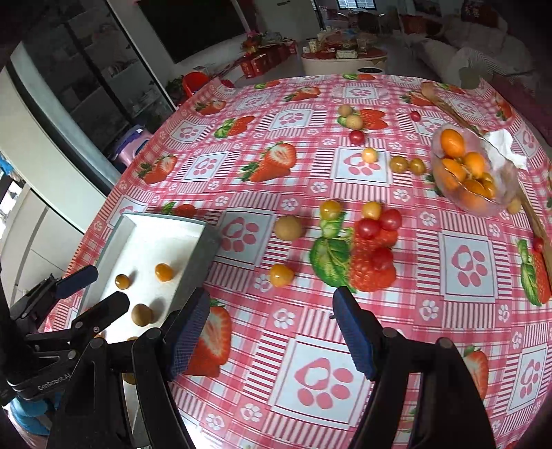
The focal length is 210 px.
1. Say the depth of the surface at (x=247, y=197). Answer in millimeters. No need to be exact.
Approx. 262 millimetres
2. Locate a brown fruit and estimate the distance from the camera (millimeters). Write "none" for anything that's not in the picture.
(x=289, y=228), 197 millimetres
